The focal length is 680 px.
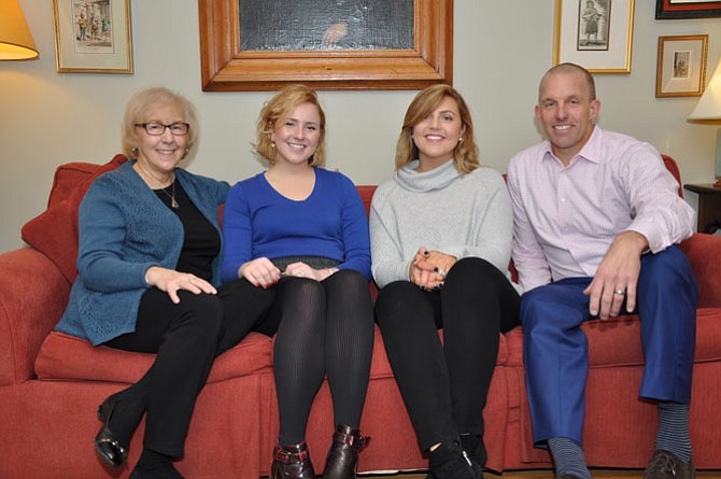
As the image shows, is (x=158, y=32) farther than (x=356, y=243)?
Yes

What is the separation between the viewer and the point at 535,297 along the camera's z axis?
183cm

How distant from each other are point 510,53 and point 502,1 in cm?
20

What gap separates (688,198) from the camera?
279cm

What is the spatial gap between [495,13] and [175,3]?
4.09 ft

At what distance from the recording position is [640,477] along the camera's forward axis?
1.82 m

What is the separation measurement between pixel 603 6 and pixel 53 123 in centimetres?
222

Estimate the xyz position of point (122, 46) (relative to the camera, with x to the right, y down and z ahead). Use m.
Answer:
(-0.92, -0.74, 2.63)

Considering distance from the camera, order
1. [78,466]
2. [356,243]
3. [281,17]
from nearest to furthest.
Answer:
[78,466], [356,243], [281,17]

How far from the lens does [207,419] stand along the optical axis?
5.72ft

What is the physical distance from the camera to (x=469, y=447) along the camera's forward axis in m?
1.61

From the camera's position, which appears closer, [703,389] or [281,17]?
[703,389]

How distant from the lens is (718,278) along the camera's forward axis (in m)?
1.95

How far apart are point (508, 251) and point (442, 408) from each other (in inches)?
22.5

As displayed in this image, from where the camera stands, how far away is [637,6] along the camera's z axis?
8.84 ft

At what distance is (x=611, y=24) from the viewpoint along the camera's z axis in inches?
105

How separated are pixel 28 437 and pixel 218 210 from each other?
2.83 ft

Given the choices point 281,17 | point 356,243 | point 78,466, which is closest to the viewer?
point 78,466

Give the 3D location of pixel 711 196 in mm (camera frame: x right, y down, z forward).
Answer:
(1353, -166, 2617)

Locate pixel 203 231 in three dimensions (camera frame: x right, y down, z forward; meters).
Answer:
(-0.46, -0.02, 2.00)

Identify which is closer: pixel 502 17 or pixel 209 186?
pixel 209 186

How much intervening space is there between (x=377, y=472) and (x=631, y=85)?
6.10ft

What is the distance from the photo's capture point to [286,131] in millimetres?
2066
